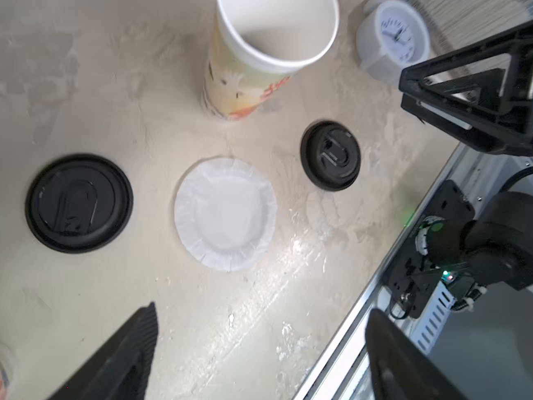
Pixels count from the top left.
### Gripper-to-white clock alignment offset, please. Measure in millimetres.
right: 197, up: 61

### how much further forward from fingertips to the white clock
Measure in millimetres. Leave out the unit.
388

